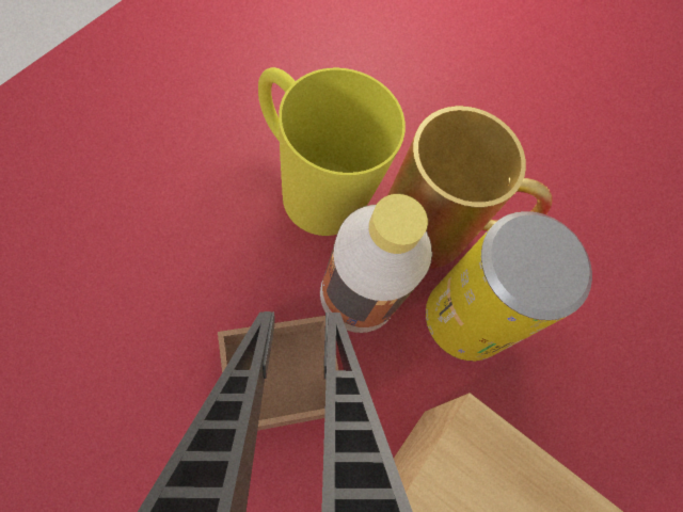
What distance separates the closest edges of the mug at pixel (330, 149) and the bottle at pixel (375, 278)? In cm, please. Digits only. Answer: 1.6
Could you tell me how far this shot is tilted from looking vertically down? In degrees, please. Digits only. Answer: 23
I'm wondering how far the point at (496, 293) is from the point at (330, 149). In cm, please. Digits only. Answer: 19.5
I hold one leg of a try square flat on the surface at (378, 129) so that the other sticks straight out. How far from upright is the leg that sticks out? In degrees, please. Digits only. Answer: 86
